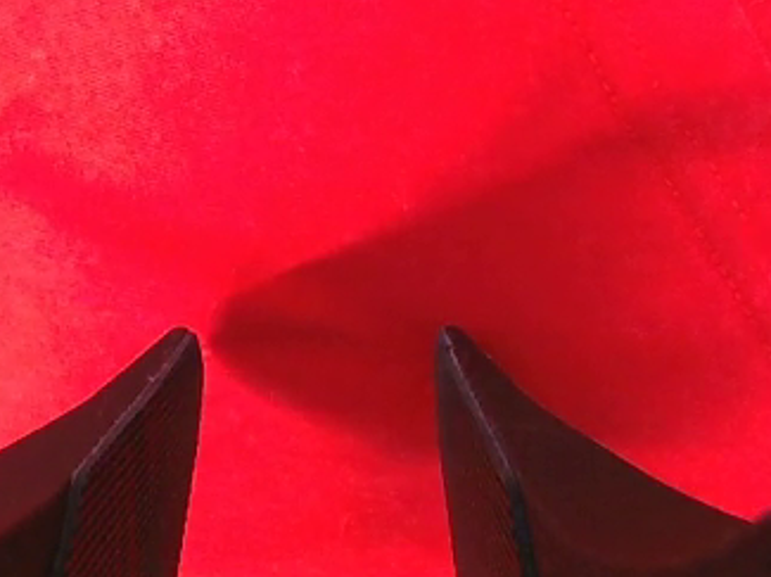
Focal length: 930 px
how far ahead of the gripper tips is the cloth at 314,8 along its axis
Measure in m. Roughly 0.030 m.
